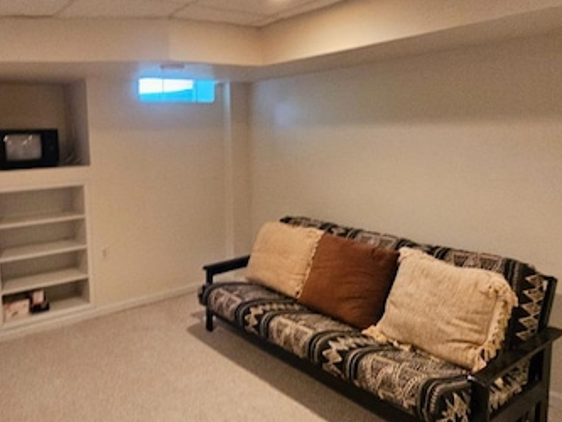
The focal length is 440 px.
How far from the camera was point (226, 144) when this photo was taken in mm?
4424

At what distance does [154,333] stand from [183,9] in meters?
2.42

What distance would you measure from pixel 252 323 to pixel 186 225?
5.21 ft

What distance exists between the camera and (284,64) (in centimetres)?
331

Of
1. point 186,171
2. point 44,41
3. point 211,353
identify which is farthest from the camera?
point 186,171

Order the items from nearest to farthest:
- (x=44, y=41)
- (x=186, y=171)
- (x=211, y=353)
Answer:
(x=44, y=41) → (x=211, y=353) → (x=186, y=171)

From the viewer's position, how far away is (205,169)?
4311mm

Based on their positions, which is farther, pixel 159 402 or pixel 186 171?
pixel 186 171

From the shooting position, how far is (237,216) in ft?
15.2

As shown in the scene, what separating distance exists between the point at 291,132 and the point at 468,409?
102 inches

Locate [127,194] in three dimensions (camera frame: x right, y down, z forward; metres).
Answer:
(-1.38, -0.14, 3.78)

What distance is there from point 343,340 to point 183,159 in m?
2.29

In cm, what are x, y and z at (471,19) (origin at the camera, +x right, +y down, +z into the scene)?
(88, -92, 229)

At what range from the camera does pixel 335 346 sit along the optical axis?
2599mm

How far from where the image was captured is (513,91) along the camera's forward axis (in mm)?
2805

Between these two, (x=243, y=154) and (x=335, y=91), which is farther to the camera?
(x=243, y=154)

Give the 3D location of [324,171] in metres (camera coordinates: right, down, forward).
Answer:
(0.34, -0.34, 3.89)

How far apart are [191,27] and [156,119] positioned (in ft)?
3.87

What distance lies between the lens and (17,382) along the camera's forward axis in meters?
2.67

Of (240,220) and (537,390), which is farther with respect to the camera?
(240,220)

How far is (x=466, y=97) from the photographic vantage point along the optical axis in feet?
9.81

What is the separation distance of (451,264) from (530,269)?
1.24ft

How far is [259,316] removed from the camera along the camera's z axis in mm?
2970
